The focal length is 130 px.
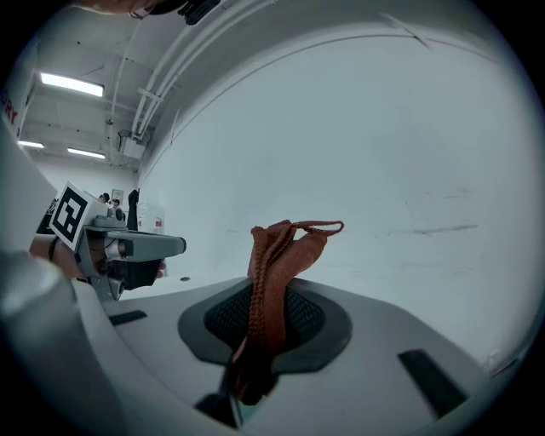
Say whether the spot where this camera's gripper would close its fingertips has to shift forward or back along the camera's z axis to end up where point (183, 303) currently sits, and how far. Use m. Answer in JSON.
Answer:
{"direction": "back", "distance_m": 0.054}

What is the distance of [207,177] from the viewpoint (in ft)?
2.484

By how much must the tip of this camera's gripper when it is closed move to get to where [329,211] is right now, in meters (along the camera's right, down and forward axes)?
(0.194, -0.063, 0.288)

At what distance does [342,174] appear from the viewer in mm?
380

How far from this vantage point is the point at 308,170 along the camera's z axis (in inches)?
17.28

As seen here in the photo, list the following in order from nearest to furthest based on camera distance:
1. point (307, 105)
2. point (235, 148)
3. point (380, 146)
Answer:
1. point (380, 146)
2. point (307, 105)
3. point (235, 148)

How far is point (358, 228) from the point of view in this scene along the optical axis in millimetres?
348

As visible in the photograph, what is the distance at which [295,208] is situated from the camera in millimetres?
455

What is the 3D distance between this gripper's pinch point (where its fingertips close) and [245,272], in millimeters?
502

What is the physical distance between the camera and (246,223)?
56.5 centimetres

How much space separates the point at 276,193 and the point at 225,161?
398mm

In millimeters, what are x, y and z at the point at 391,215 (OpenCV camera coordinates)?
(351, 3, 299)

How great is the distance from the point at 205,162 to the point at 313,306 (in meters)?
0.958

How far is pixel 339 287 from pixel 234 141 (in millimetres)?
828

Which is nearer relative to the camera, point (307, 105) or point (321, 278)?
point (321, 278)

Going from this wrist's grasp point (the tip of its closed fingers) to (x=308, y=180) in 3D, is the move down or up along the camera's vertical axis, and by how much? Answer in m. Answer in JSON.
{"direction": "up", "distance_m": 0.173}

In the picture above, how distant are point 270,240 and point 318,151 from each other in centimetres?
44.1

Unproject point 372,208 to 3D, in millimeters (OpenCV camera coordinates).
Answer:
(302, -20, 329)

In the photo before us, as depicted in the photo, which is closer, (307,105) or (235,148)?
(307,105)

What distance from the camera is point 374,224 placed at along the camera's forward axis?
32.4 cm

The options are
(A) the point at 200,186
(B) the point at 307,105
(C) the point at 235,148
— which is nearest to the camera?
(B) the point at 307,105

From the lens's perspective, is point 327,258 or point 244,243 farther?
point 244,243

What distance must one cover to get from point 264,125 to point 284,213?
44.5 centimetres

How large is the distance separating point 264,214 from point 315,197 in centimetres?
21.2

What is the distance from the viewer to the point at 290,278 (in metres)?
0.087

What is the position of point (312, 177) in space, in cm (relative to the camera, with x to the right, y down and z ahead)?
(14.3, -13.0, 43.0)

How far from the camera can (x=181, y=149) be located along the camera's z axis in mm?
1076
